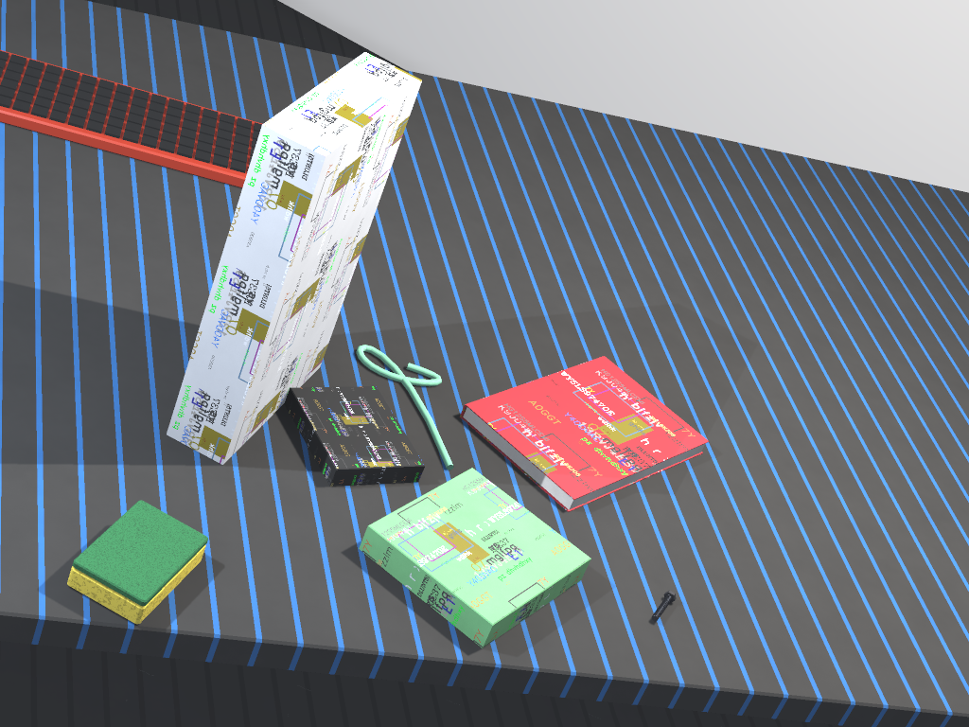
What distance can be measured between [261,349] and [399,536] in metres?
0.191

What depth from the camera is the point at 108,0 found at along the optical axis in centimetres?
390.1

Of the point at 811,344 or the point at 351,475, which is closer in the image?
the point at 351,475

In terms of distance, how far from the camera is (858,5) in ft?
11.923

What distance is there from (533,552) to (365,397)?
0.228 metres

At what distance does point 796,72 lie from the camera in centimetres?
373.8

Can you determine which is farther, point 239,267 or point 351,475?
point 351,475

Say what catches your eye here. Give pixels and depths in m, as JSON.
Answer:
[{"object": "keyboard", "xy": [125, 120], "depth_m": 2.005}, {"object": "sponge", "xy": [137, 561], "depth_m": 1.450}]

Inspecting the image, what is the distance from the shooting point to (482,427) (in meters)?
1.782

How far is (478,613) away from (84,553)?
316 mm

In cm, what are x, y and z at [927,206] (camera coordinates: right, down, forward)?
(59.5, -21.0, 256.3)

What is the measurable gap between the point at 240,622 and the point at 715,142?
1.239 metres

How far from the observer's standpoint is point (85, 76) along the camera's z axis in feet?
6.716

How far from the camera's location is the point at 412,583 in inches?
61.64

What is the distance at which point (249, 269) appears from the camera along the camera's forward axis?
1524 millimetres

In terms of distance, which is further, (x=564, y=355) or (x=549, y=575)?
(x=564, y=355)

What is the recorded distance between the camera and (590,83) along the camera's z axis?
3.934m

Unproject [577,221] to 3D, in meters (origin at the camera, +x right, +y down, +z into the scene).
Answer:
(0.107, -0.162, 2.192)
